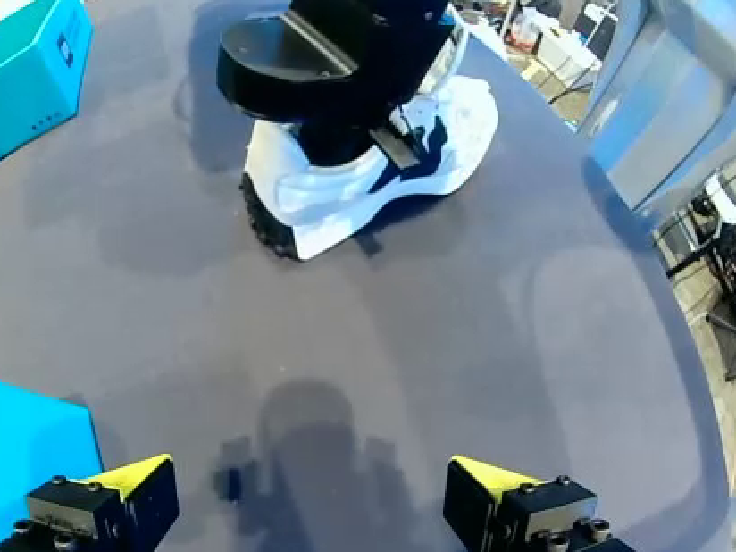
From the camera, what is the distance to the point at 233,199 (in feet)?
1.092

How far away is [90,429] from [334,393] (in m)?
0.202

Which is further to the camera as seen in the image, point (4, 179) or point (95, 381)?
point (4, 179)

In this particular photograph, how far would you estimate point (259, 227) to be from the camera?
31.3 cm

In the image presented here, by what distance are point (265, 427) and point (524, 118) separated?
1.563ft

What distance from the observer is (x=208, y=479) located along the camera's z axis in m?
0.226

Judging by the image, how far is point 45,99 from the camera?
32.1cm

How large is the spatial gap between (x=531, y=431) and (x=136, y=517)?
0.966 feet

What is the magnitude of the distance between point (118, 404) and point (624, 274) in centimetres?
52.0

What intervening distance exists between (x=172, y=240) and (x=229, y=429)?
17.6 cm

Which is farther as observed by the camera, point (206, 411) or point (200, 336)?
point (200, 336)

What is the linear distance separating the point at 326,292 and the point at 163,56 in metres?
0.462

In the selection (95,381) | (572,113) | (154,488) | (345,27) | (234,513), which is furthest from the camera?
(572,113)

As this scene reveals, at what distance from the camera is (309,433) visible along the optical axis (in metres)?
0.254

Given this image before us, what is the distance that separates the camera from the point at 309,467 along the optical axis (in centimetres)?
24.3

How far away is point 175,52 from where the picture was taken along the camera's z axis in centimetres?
44.6

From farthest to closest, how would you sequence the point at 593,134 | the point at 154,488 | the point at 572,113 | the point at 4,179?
1. the point at 572,113
2. the point at 593,134
3. the point at 4,179
4. the point at 154,488

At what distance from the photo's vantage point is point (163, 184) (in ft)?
1.094

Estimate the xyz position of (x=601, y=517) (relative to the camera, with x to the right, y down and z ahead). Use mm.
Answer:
(228, 208, 247)

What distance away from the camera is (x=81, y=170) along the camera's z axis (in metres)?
0.334

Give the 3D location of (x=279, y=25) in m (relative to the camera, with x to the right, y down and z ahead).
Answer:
(-0.041, -0.138, 0.169)

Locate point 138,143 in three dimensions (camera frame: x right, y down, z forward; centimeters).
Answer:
(-25.4, -16.1, 35.6)
